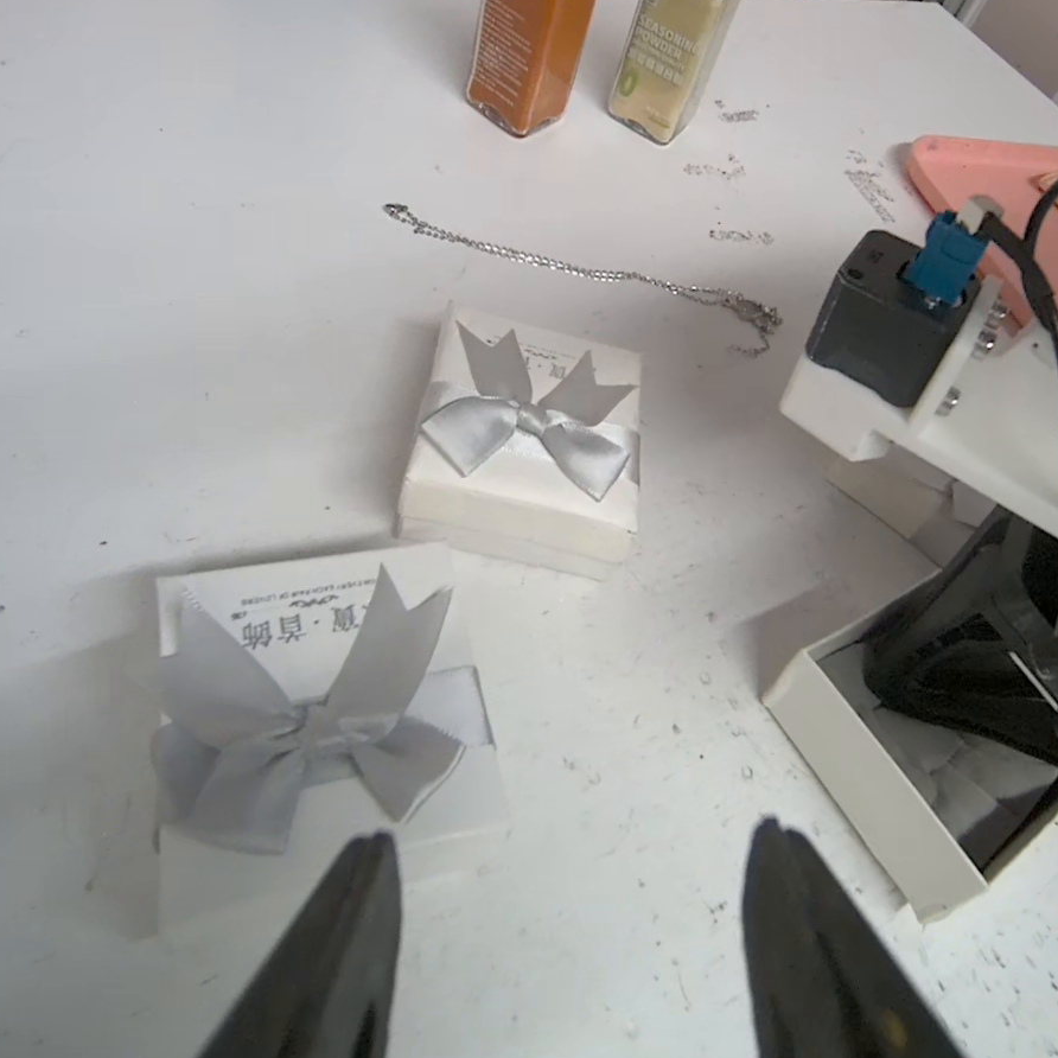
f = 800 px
Is the box near (508, 505) small enough across to fit a 3.8cm opening? True or false?
False

Who is nearer to the camera, the silver bow near (238, 747) or the box near (508, 505)?
The silver bow.

